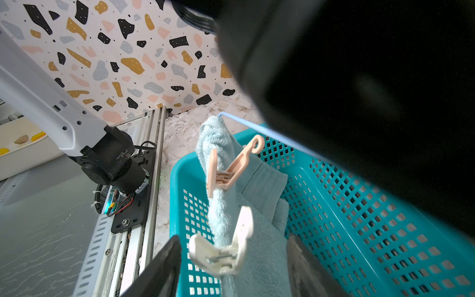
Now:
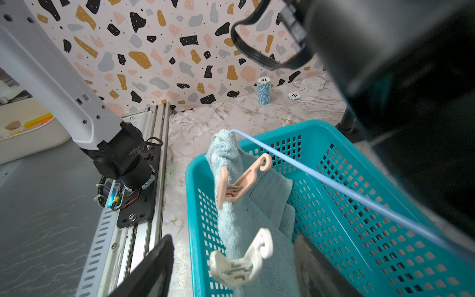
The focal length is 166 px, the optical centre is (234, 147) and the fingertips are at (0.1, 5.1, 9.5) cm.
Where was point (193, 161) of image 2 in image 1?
[181, 160]
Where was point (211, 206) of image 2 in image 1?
[200, 207]
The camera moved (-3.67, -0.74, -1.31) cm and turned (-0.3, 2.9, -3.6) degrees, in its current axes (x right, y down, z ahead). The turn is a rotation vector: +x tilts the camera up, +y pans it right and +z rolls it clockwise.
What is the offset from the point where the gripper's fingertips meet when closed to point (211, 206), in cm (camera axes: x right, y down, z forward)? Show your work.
Match in image 1: (200, 207)
Lens distortion: small
Corrected for the turn = (200, 207) rotated by (0.3, -2.9, 3.6) degrees = (187, 204)
Disparity in x = 187 - 211 = -24 px
Pixels from centre = 187 - 234 = -47 px
Depth = (focal length * move right - pixels from centre * move ahead) / disparity = (166 * (-3.67) - (-47) * (-1.31)) / (-24) = (-609.22 - 61.57) / (-24) = -670.79 / (-24) = 27.9 cm
Right of the camera ~ -3.8 cm
Down from the camera ~ 9.2 cm
Offset = (right, down, depth) - fingertips = (-3.8, 9.2, 27.9) - (0.1, 5.1, 9.5) = (-3.9, 4.1, 18.4) cm
Would the fingertips close on that exact spot? no
